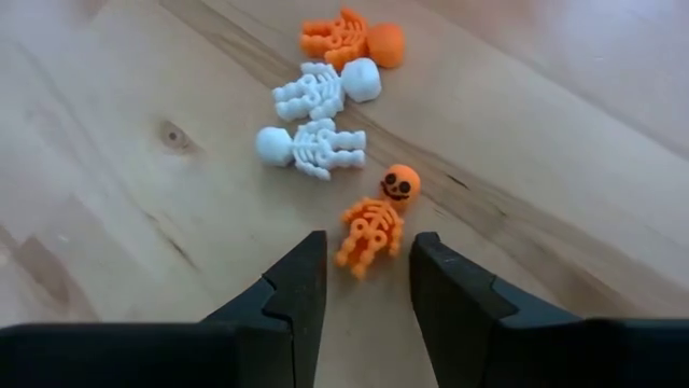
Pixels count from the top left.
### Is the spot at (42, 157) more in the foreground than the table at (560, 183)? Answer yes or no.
no

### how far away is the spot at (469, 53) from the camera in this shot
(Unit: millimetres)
117 mm

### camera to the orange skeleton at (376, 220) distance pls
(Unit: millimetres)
101 mm

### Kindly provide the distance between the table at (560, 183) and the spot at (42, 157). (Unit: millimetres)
185 mm

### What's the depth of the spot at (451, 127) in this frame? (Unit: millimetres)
114 mm

